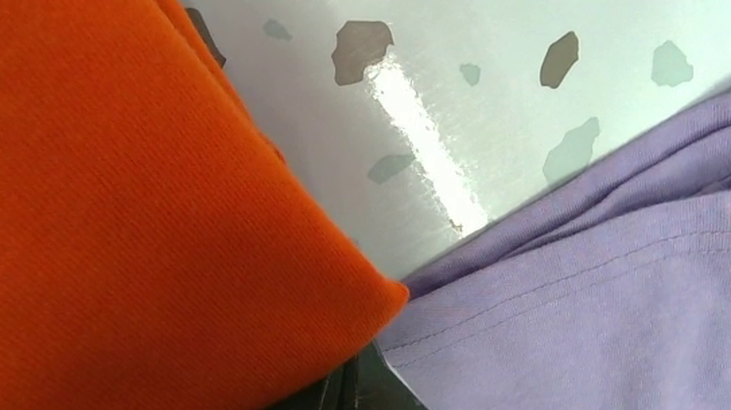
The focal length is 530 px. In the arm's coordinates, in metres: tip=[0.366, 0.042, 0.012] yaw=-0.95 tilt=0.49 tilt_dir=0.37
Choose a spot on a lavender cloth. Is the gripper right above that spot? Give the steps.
Lavender cloth: at (626, 311)
Where the gripper would land: (348, 325)
Offset right in the image ≈ 0.087 m
Offset up in the image ≈ -0.001 m
Image right, in the arm's axes = (cos(yaw), sin(yaw)) = (cos(-0.95), sin(-0.95)) = (0.582, -0.813)
Image up, in the arm's axes = (-sin(yaw), cos(yaw)) = (0.813, 0.582)
Move = offset right × image right + offset up × image up = 0.087 × (0.582, -0.813) + (-0.001) × (0.813, 0.582) = (0.050, -0.071) m
New position = tip + move = (0.366, 0.042) + (0.050, -0.071) = (0.416, -0.029) m
Distance to move = √(0.050² + (-0.071)²) = 0.087 m
Lined up (within 0.02 m)? 0.087 ≥ 0.02, so no
